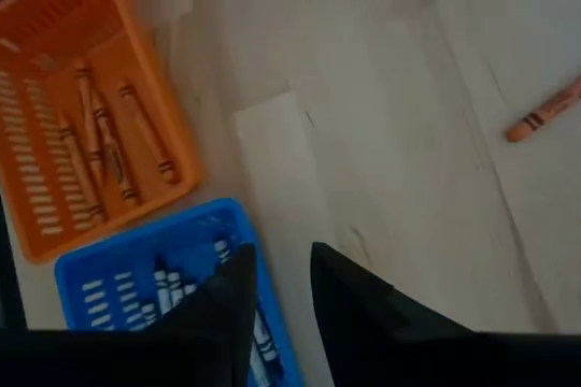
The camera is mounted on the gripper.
**Question:** Which side of the frame, left or right, is free of the orange basket at x=23, y=44?
**Answer:** right

**Question:** Compared with the spot now at the image centre, does the orange crayon at x=567, y=97 slip out of the picture later or earlier when the camera turns right?
**Answer:** later

**Question:** When the orange basket at x=23, y=44 is dragged toward the photo's centre, which side of it trails, left or right?
**Answer:** left

**Question:** If the orange crayon at x=567, y=97 were shoved to the left across the picture, would it head toward the middle or the edge?
**Answer:** the middle

